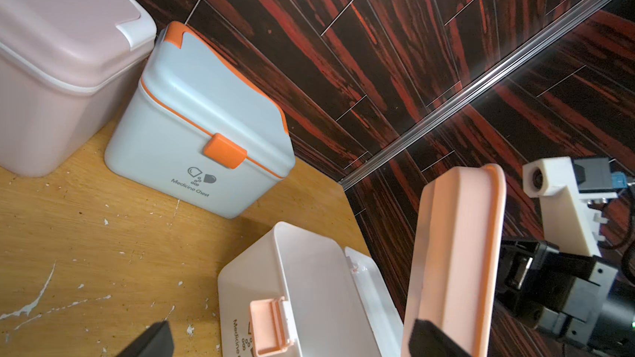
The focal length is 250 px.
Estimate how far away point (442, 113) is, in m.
0.836
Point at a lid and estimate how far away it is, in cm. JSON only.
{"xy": [192, 82], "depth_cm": 27.3}
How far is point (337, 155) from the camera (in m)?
0.896
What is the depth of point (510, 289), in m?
0.210
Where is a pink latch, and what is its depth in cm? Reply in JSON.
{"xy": [271, 311], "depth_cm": 24.7}
